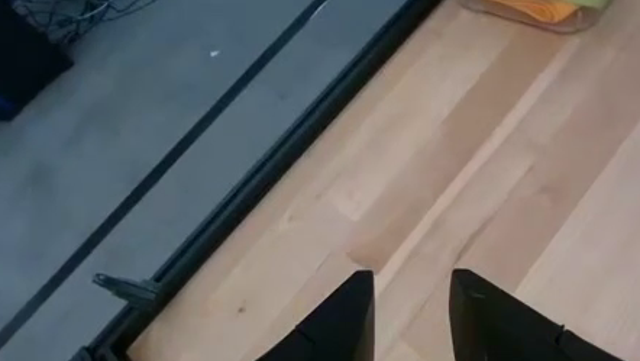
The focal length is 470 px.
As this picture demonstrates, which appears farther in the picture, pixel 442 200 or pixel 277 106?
pixel 277 106

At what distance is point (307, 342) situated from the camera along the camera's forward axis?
7.0cm

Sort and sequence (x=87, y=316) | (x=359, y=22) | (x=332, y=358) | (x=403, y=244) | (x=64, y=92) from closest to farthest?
(x=332, y=358)
(x=403, y=244)
(x=87, y=316)
(x=359, y=22)
(x=64, y=92)

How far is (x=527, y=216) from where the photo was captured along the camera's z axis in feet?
1.139

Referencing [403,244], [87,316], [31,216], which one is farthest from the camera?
[31,216]

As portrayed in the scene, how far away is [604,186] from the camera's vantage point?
1.100 feet

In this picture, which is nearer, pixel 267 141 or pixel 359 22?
pixel 267 141

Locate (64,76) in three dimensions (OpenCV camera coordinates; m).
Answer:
(-1.303, -0.530, 2.577)

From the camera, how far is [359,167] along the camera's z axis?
0.435 meters

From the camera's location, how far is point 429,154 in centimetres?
41.3

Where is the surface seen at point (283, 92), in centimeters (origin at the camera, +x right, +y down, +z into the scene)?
(-13.6, -33.7, 185.8)

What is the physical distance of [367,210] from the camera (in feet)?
1.336

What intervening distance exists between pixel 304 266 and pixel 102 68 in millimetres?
2414

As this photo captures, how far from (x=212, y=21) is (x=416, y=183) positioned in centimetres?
212.9

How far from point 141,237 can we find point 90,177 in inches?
18.88

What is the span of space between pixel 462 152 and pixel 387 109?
9.4cm

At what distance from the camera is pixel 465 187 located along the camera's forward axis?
1.251 feet

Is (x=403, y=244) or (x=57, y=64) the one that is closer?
(x=403, y=244)

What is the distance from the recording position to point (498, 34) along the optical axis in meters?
0.455

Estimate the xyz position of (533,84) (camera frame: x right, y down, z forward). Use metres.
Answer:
(0.191, -0.086, 0.409)

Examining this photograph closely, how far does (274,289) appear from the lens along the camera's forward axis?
402 millimetres

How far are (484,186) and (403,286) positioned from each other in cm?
10.6

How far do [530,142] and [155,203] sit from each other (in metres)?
1.635
